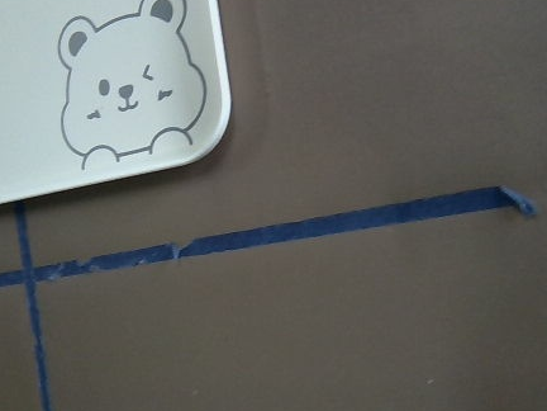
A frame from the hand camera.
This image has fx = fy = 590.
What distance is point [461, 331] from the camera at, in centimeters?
Its depth is about 28.3 cm.
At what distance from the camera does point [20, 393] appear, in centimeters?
40.8 cm, roughly.
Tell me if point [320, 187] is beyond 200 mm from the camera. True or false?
true
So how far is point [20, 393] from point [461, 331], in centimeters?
30.5 cm or so.
